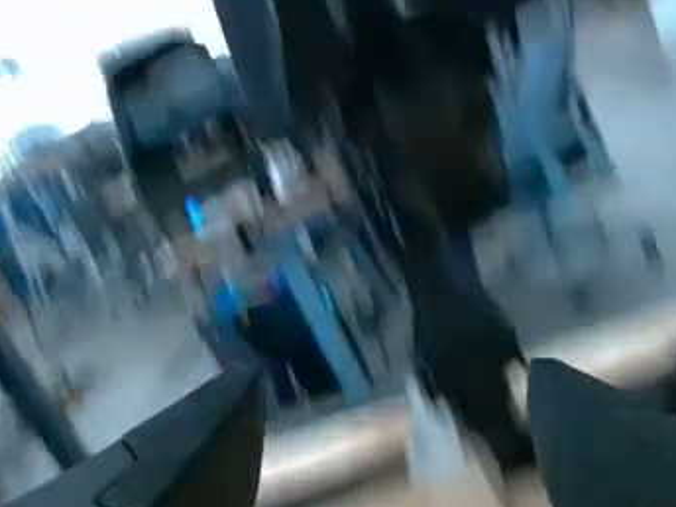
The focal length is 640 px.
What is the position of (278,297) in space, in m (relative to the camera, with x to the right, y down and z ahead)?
(-0.242, 0.181, 2.584)

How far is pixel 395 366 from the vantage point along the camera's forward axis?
107.85 inches

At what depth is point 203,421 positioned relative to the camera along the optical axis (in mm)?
79

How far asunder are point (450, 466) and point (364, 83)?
440mm

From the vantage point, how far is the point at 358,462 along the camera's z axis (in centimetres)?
64.9

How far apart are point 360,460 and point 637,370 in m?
0.28

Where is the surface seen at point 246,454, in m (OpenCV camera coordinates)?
(-0.013, 0.028, 0.087)

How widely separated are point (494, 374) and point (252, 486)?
0.43 metres

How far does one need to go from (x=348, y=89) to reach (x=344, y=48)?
0.01 m

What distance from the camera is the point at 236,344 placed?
8.967ft

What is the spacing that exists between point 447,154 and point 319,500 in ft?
1.62

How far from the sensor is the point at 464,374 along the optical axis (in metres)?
0.49

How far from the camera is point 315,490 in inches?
25.49

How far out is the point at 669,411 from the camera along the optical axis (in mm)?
504

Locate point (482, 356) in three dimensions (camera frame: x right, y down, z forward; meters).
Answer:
(0.112, 0.080, 0.489)

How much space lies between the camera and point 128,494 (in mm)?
60

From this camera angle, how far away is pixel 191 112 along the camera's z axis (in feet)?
0.69
